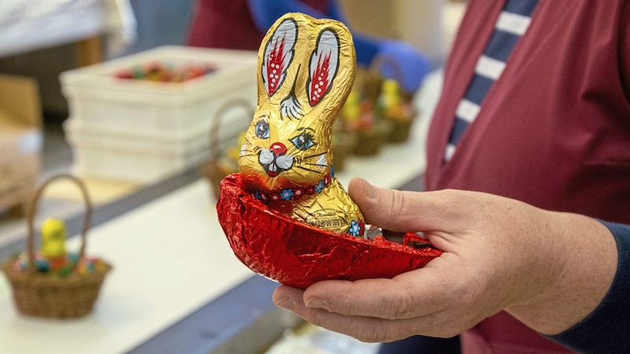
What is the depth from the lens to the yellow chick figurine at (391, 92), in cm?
183.0
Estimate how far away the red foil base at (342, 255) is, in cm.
45.0
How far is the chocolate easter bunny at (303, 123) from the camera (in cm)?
46.8
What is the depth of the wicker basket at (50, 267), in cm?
96.1
